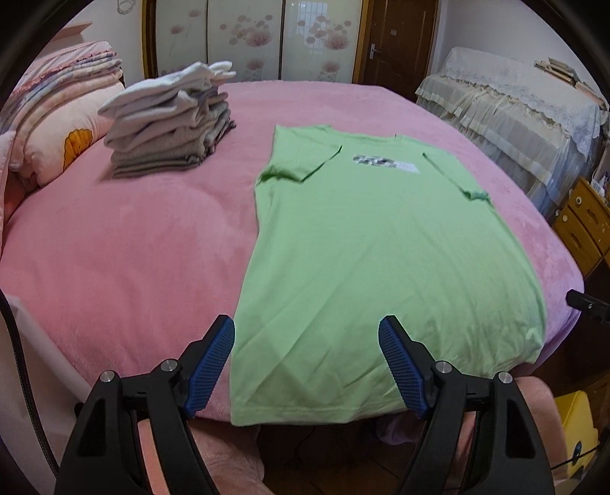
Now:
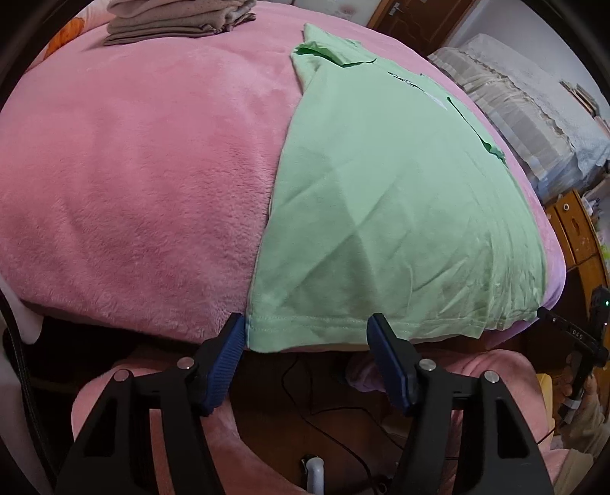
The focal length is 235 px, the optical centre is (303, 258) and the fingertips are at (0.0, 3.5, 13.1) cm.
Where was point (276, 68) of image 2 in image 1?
[242, 212]
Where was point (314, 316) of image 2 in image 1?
[271, 407]
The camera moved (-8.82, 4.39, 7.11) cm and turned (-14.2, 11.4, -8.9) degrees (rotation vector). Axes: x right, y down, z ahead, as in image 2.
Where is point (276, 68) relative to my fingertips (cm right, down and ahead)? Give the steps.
In image 1: (242, 212)
Lens distortion: large, but it mostly cancels out here
Corrected for the turn = (242, 212) rotated by (14.2, -11.4, 8.9) degrees = (194, 126)
Parallax in x = 194 − 276 = -82 px
Pixels from centre = 194 − 303 = -109 px
Depth = (focal length × move right − pixels from centre × move ahead) ÷ parallax = (235 × (-8.82) − (-109) × 7.11) ÷ (-82) = (-2072.7 − (-774.99)) ÷ (-82) = -1297.71 ÷ (-82) = 15.8 cm
Right of the camera ≈ -2.4 cm
Down from the camera ≈ -17.0 cm
From the fingertips = (right, down, depth) − fingertips = (-2.4, -17.0, 15.8) − (0.0, 3.5, 13.1) = (-2.4, -20.5, 2.7) cm
Would closing now pinch that exact spot? no
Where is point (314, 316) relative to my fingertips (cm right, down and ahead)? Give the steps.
In image 1: (271, 407)
Lens distortion: too large to triangulate
Depth by eye ≈ 11.0 cm
Right of the camera = (x − centre x) × depth ÷ focal length = (314 − 303) × 11.0 ÷ 235 = 0.5 cm
Down from the camera = (y − centre y) × depth ÷ focal length = (316 − 258) × 11.0 ÷ 235 = 2.7 cm
From the fingertips = (right, down, depth) − fingertips = (0.5, 2.7, 11.0) − (0.0, 3.5, 13.1) = (0.5, -0.8, -2.1) cm
Would closing now pinch that exact spot? maybe
